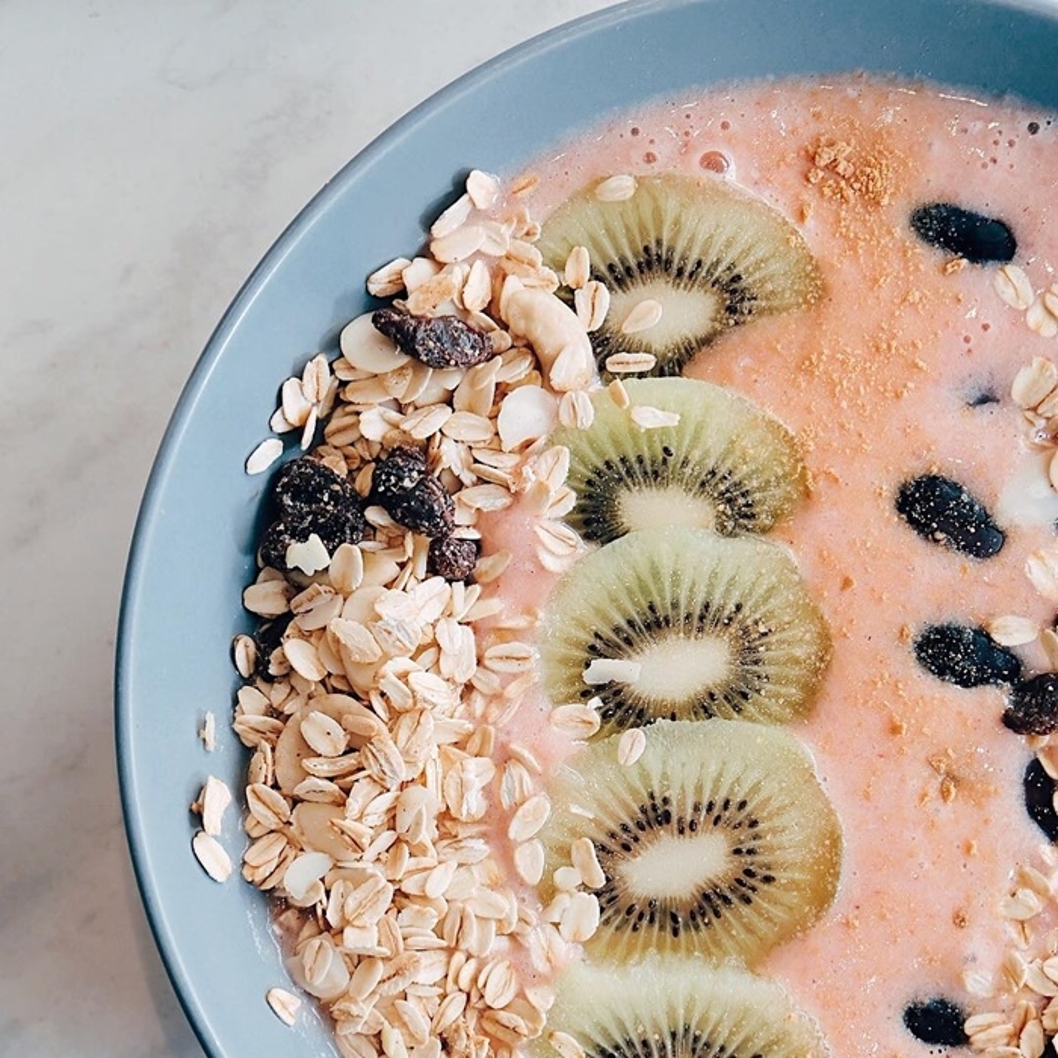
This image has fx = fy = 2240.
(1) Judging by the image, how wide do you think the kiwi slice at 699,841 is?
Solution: Best guess: 2 in.
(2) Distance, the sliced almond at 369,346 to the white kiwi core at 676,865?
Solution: Straight line: 4 in.
